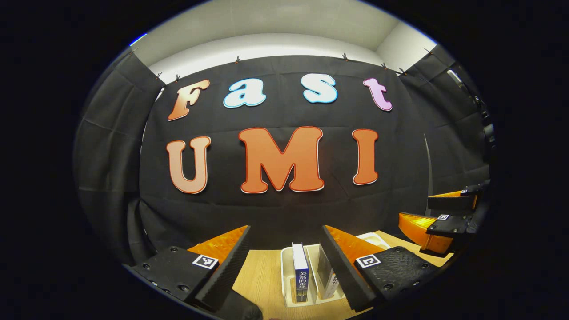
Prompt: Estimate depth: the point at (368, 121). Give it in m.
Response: Roughly 0.643 meters from the viewpoint.

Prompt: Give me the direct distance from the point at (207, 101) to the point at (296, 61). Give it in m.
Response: Best guess: 0.588 meters.

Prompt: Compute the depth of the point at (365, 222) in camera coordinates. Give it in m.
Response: Roughly 0.648 meters from the viewpoint.

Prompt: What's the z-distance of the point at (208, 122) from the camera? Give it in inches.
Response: Somewhere near 25.5 inches.

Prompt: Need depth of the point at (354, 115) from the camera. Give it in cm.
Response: Maybe 63.7 centimeters.

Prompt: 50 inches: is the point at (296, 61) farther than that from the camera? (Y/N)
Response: N

